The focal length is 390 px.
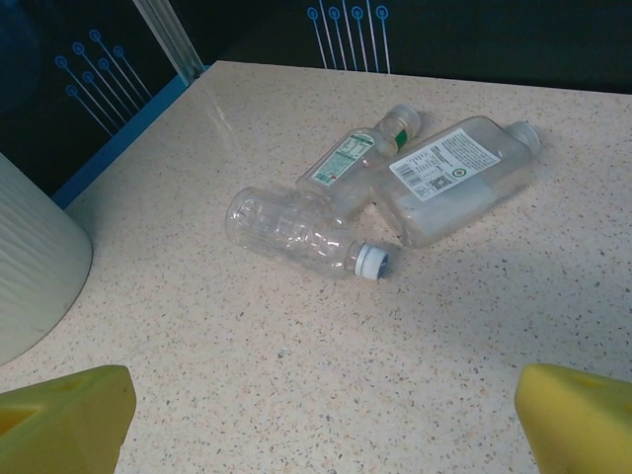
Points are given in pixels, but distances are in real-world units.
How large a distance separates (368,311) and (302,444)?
12.4 cm

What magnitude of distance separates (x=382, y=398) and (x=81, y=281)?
0.39 m

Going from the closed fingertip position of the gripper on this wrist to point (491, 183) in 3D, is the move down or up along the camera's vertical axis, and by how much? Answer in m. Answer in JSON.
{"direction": "up", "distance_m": 0.085}

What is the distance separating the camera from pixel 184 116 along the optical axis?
0.65m

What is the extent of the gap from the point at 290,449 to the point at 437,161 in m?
0.29

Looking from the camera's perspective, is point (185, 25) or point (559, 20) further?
point (185, 25)

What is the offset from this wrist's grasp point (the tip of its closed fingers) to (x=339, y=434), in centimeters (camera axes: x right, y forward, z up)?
(1.6, 20.9, -11.7)

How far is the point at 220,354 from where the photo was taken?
372 millimetres

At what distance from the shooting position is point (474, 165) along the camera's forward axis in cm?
35.5

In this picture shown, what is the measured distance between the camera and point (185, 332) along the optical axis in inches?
15.62

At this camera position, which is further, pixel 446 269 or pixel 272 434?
pixel 446 269

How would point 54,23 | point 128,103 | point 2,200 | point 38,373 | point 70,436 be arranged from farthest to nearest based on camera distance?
1. point 128,103
2. point 54,23
3. point 38,373
4. point 2,200
5. point 70,436

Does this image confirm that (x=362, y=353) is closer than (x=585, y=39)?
Yes

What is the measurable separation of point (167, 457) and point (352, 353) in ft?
0.59

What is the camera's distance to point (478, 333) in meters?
0.32

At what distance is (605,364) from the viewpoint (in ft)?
0.92

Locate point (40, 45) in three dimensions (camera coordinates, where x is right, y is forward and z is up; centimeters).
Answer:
(-41.6, 57.6, 29.3)

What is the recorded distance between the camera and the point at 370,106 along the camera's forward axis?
0.53 metres

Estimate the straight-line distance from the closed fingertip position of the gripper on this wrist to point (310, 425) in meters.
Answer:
0.25

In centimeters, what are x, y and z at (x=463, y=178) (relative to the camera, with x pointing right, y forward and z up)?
(13.2, 34.7, 5.6)

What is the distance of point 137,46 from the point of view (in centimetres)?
69.3

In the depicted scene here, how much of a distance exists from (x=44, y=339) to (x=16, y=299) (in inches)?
2.62

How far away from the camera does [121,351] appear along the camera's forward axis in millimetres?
406

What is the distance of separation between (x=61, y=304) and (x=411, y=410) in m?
0.41

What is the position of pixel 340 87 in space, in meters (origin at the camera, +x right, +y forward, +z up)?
(0.034, 0.576, 0.230)

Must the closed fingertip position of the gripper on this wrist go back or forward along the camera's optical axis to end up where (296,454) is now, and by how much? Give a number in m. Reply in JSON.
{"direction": "forward", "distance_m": 0.209}

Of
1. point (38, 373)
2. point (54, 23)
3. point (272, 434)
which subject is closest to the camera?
point (272, 434)
